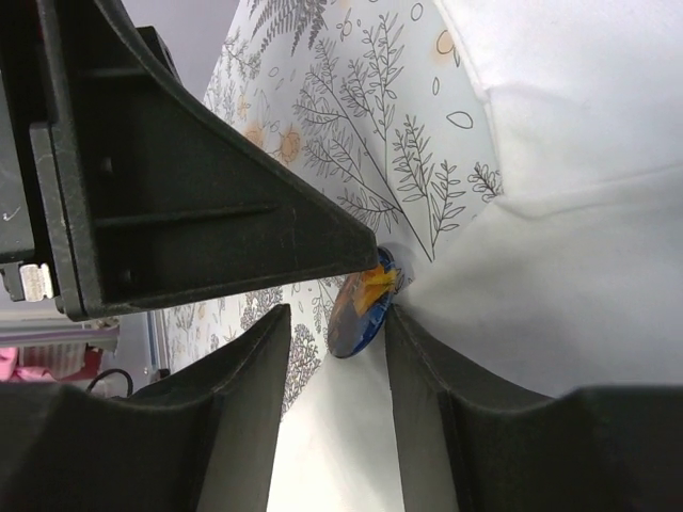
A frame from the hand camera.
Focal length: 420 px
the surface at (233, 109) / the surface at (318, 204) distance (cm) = 20.4
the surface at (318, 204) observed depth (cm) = 12.7
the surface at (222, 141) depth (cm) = 11.9
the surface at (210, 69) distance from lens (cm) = 36.6
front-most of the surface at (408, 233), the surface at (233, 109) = surface at (408, 233)
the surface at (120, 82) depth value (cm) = 10.8
